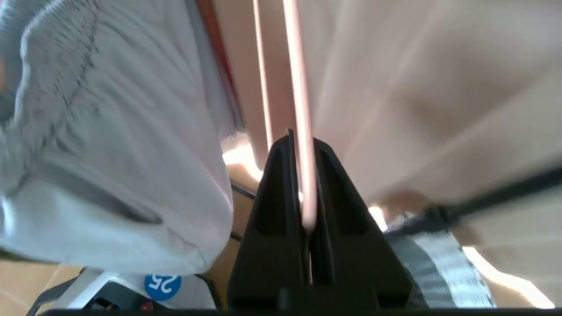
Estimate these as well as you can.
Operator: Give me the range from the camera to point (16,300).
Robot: 98.0 cm
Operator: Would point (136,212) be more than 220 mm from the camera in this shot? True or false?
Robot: true
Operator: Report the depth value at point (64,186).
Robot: 21.8 cm
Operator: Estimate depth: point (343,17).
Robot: 39.9 cm
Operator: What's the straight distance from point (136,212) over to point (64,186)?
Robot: 7.2 cm
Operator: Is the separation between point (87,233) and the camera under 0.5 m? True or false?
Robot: true
